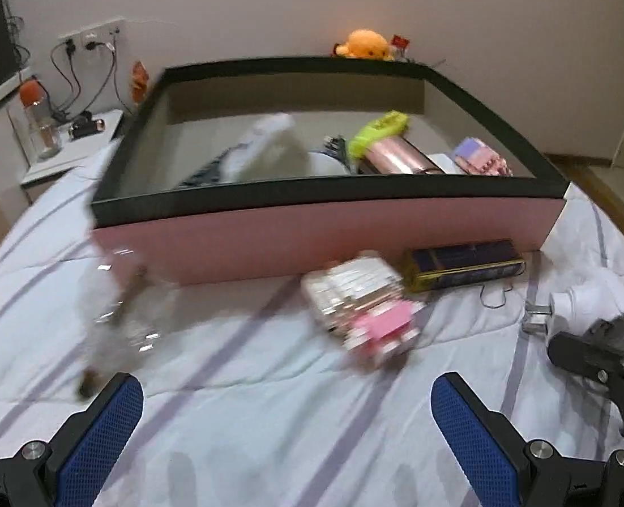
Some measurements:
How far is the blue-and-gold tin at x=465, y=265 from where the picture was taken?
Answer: 7.2 in
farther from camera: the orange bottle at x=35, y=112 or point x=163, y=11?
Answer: point x=163, y=11
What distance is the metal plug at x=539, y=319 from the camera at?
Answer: 6.5 in
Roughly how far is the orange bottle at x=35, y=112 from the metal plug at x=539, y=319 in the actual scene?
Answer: 46.1 in
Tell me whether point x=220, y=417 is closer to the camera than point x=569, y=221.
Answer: yep
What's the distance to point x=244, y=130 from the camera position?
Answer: 11.8 in
